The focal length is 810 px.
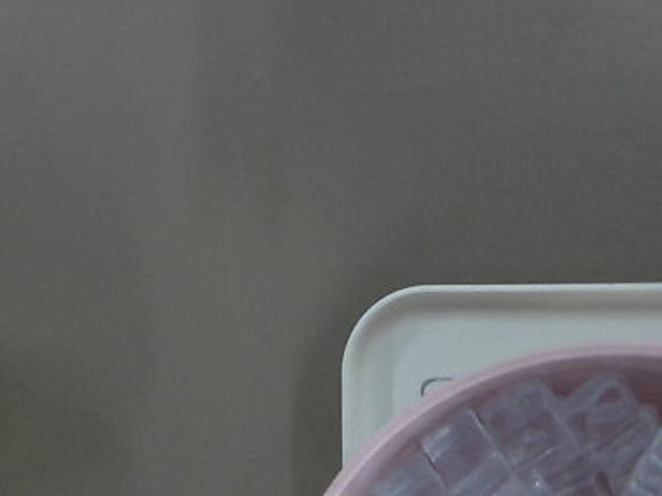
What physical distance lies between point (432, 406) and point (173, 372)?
158mm

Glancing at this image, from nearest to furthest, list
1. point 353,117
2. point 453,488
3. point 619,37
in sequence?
point 453,488 < point 619,37 < point 353,117

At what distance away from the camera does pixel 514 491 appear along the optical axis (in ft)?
0.841

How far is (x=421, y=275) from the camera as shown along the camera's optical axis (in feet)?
1.068

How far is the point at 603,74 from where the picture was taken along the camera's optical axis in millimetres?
308

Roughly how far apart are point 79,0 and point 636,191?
26.3 centimetres

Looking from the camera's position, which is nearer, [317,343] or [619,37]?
[619,37]

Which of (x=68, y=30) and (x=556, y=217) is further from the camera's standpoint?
(x=68, y=30)

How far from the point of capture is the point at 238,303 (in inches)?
13.69

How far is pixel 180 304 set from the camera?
1.166 feet

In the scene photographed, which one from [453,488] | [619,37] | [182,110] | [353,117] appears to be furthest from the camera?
[182,110]

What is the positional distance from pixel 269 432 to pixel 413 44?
171 mm

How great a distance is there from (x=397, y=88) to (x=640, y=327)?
0.134 metres

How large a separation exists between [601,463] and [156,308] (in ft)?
0.643

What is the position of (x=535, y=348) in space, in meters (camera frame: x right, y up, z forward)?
(0.078, -0.038, 0.310)

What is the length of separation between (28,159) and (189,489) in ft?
0.545

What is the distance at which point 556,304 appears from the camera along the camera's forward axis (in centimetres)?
30.7

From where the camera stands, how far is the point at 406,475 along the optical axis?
0.253 meters

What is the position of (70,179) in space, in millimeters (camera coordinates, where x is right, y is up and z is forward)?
(-118, 32, 373)

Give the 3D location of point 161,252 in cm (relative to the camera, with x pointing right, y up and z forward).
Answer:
(-7.4, -0.2, 35.9)

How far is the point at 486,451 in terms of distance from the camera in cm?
25.5

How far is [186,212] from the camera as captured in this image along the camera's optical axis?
356mm

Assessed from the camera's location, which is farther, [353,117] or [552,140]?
[353,117]
